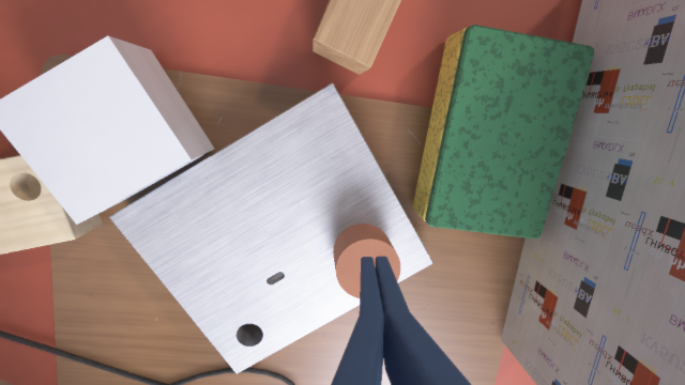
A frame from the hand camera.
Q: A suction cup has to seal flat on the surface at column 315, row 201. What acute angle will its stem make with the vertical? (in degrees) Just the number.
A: 0
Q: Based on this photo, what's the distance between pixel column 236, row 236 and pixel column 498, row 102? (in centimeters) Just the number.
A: 15.0
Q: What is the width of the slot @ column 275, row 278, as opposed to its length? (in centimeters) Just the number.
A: 0.5
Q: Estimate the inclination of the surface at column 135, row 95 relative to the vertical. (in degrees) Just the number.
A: 90
